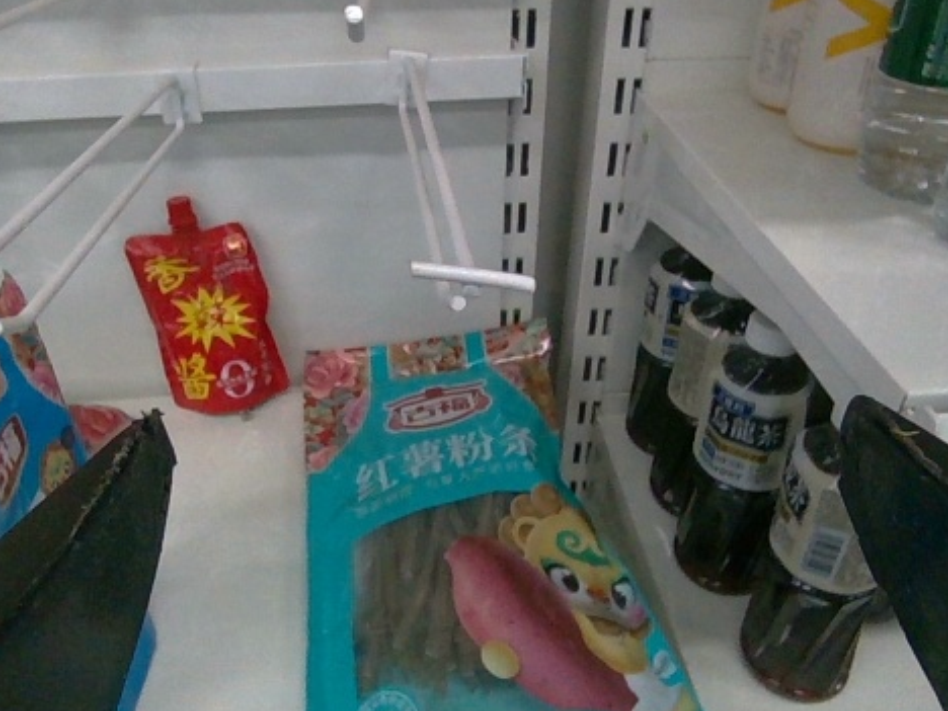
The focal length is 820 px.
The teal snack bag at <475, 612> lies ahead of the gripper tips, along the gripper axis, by 21cm.
